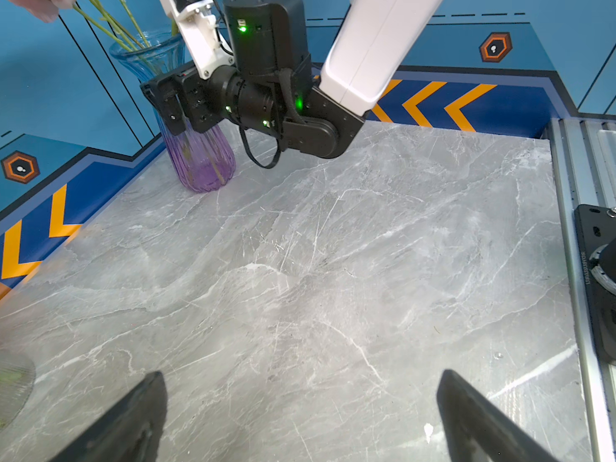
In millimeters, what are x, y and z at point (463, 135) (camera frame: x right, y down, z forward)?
(282, -163, 510)

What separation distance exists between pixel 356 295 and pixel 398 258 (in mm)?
76

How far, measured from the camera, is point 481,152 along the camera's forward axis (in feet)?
1.560

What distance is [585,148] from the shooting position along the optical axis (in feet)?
1.483

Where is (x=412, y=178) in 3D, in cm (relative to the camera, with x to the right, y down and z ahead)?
(17.0, -8.2, 45.9)

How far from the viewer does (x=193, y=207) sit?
0.481 m

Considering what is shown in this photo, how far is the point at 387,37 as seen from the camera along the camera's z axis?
206mm

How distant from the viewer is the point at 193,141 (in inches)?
17.37

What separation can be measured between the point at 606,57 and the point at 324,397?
0.611 m

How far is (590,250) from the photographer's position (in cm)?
33.9

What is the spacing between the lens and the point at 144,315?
0.366 m

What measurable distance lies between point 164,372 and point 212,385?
62mm

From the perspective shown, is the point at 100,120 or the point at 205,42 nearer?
the point at 205,42

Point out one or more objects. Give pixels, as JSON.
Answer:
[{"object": "blue-to-purple glass vase", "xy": [203, 164]}]

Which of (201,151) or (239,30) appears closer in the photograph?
(239,30)

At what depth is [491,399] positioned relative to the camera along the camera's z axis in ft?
0.880

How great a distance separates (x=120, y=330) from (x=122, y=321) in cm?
1.1

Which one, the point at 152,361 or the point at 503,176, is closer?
the point at 152,361
